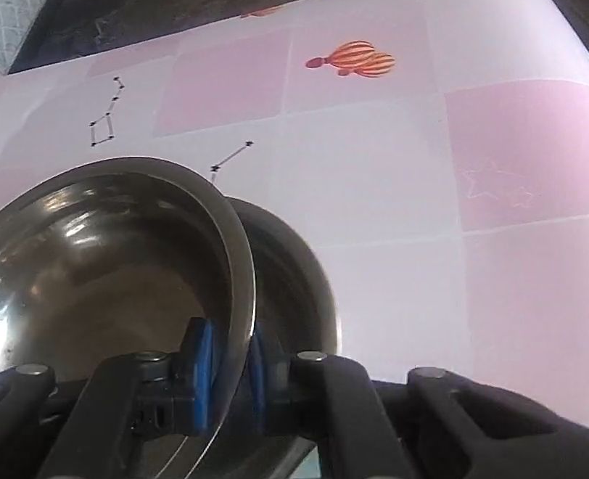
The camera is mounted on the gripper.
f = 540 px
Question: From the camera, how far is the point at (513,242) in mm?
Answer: 250 mm.

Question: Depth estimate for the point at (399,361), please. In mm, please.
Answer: 238 mm.

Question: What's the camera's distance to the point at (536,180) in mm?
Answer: 262 mm.

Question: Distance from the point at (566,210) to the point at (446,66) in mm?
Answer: 125 mm.

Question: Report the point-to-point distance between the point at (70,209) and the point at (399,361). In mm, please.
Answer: 155 mm.

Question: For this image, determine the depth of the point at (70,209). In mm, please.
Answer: 197 mm.

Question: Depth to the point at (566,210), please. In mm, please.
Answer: 249 mm.

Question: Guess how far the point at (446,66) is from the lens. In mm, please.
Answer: 321 mm.

